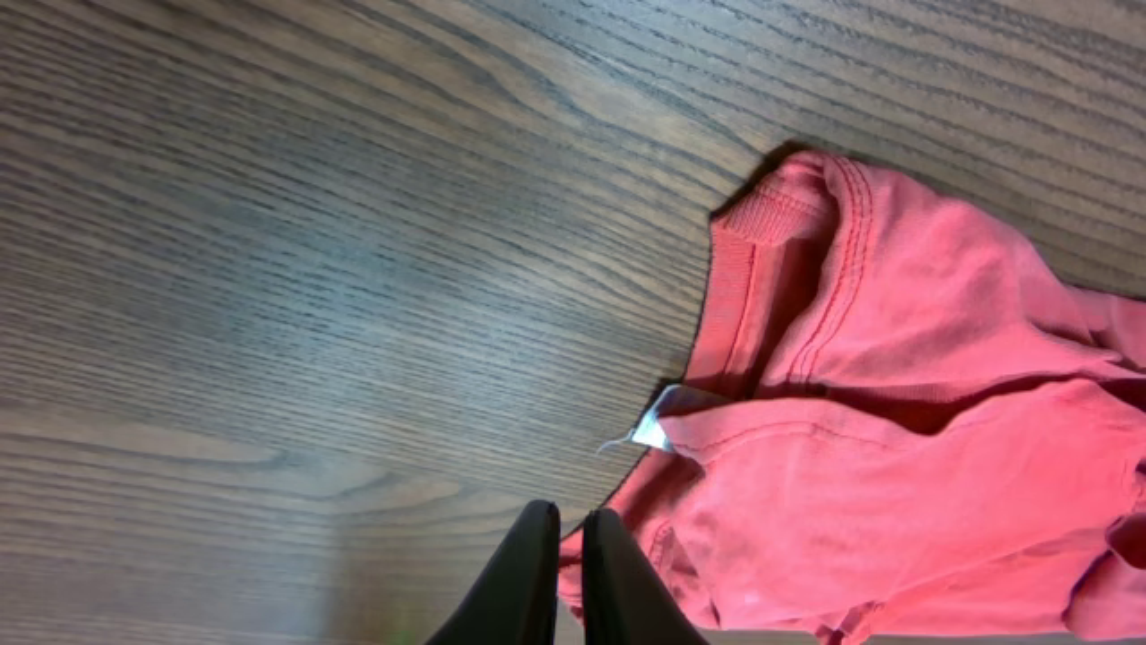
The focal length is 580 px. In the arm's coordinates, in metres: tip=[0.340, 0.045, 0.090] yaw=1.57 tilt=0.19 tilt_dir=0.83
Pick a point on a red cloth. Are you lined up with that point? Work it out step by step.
Red cloth: pixel (905, 498)
Spot straight below the gripper: (527, 257)
Offset right in the picture ≈ 0.164 m
Offset up in the picture ≈ -0.126 m
Picture right, in the arm's axes = (cos(yaw), sin(yaw)) = (cos(1.57), sin(1.57)) = (0.001, 1.000)
Picture up, in the arm's axes = (-sin(yaw), cos(yaw)) = (-1.000, 0.001)
Move = offset right × picture right + offset up × picture up = 0.164 × (0.001, 1.000) + (-0.126) × (-1.000, 0.001) = (0.126, 0.164) m
Target = tip + move = (0.340, 0.045) + (0.126, 0.164) = (0.466, 0.209) m
Distance to move = √(0.126² + 0.164²) = 0.207 m
Lined up (within 0.02 m)? 0.207 ≥ 0.02, so no
